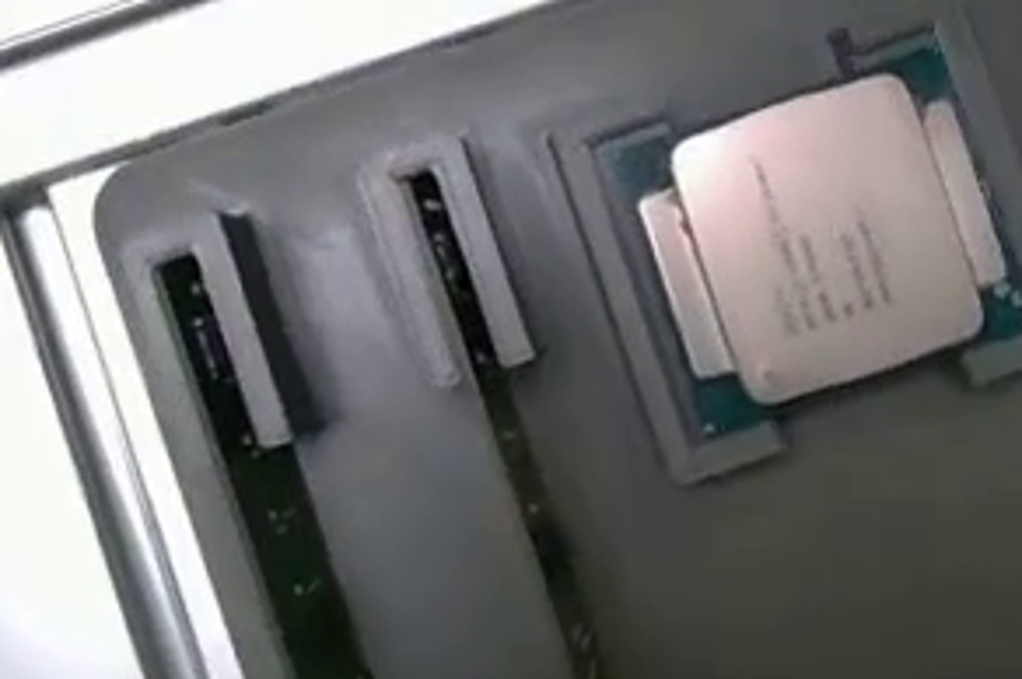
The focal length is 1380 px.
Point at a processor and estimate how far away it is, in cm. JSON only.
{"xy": [827, 250], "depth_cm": 20.3}
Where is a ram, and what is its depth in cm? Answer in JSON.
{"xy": [537, 526], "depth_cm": 21.6}
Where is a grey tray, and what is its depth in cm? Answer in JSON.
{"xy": [946, 628], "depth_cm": 21.6}
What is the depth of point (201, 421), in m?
0.19
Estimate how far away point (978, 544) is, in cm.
21.6
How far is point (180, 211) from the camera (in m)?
0.22
